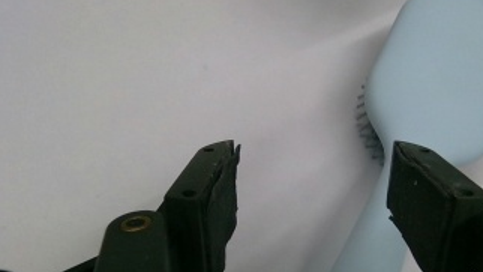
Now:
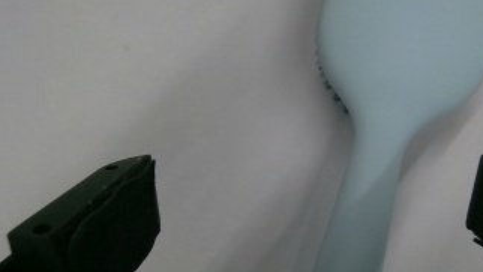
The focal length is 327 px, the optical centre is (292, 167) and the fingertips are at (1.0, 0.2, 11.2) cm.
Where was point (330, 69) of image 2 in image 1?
[374, 102]
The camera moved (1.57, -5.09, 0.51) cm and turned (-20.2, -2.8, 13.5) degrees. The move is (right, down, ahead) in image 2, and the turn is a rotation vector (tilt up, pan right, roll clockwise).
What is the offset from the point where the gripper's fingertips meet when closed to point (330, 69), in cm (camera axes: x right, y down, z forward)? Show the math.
Same point in image 1: (374, 102)
Lens distortion: small
Without the rotation = (374, 102) rotated by (20.2, 2.8, -13.5) degrees = (370, -58)
Disparity in y = -58 - 69 = -127 px
Pixels from centre = -58 - 167 = -225 px
Depth = (focal length * move down - pixels from centre * move ahead) / disparity = (327 * (-5.09) - (-225) * 0.51) / (-127) = (-1664.43 - (-114.75)) / (-127) = -1549.68 / (-127) = 12.2 cm
Right of the camera = (x - centre x) * depth / focal length = (330 - 292) * 12.2 / 327 = 1.4 cm
Down from the camera = (y - centre y) * depth / focal length = (69 - 167) * 12.2 / 327 = -3.7 cm
From the fingertips = (right, down, depth) - fingertips = (1.4, -3.7, 12.2) - (1.0, 0.2, 11.2) = (0.4, -3.9, 1.0) cm
Between the fingers? no
